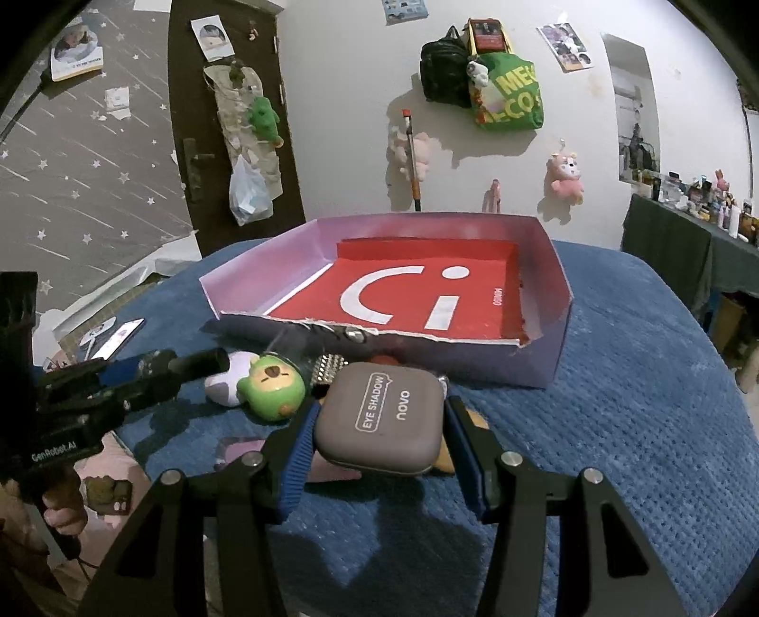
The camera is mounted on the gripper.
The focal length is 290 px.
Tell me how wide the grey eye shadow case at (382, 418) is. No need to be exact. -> 5 centimetres.
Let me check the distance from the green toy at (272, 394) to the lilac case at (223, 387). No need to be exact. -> 5 centimetres.
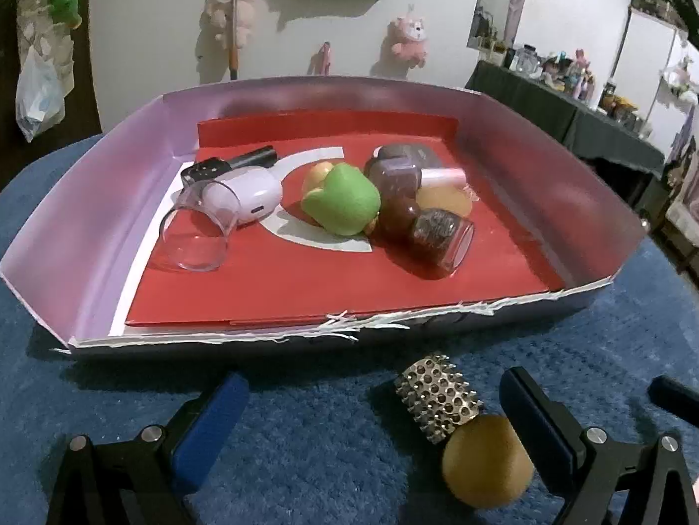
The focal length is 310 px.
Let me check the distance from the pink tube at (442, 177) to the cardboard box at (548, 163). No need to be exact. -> 9 centimetres.
